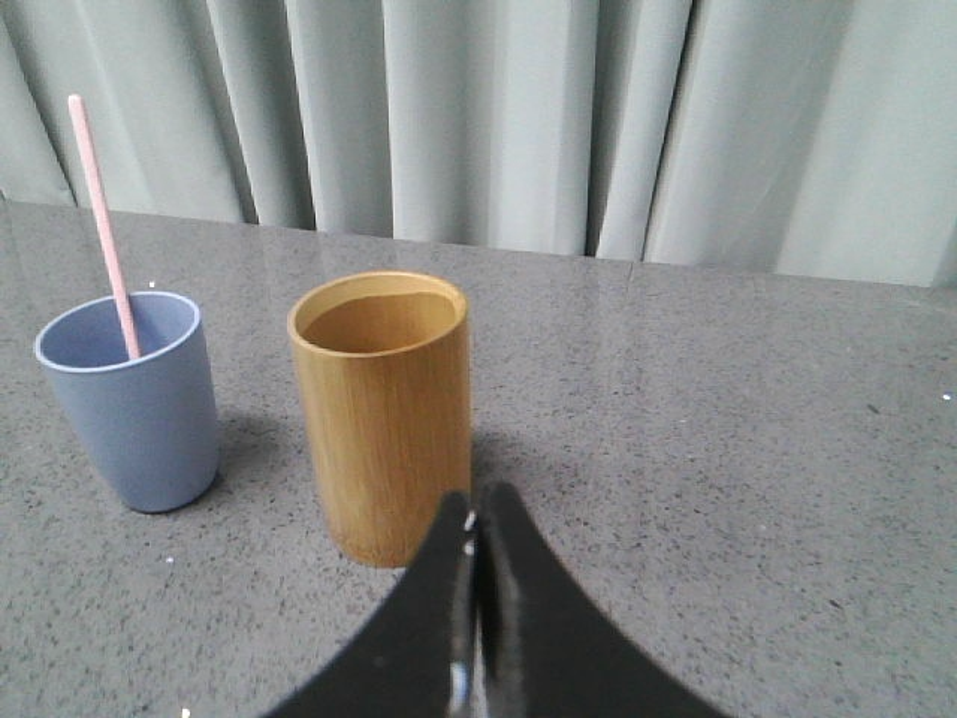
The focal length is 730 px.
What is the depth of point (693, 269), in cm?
65.0
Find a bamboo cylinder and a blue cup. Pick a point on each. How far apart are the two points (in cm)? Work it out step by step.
Bamboo cylinder: at (380, 412), depth ~ 31.7 cm
Blue cup: at (136, 397), depth ~ 35.4 cm
Gap across the image ~ 12.1 cm
Depth gap = 35.4 - 31.7 = 3.7 cm
Total distance = sqrt(gap across the image**2 + depth gap**2) = sqrt(12.1**2 + 3.7**2) = 12.7 cm
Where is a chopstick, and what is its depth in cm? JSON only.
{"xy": [102, 223], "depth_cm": 39.3}
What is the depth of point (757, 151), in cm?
61.2
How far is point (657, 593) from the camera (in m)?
0.36
